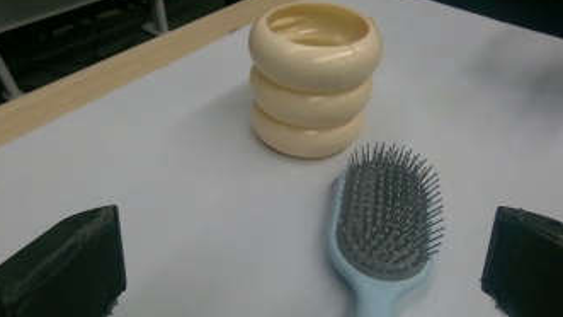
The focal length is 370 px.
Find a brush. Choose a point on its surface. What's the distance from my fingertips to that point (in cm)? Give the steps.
Where the fingertips would meet: at (301, 219), depth ≈ 11.4 cm
Brush: at (386, 220), depth ≈ 24.6 cm
Forward = object depth − fingertip depth = 24.6 − 11.4 = 13.2 cm
Right of the fingertips ≈ 6.8 cm
Down from the fingertips ≈ 1.0 cm
Straight-line distance = √(forward² + right² + down²) = √(13.2² + 6.8² + 1.0²) = 14.9 cm
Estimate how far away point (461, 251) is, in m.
0.266
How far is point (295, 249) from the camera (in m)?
0.263
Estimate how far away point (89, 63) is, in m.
1.687
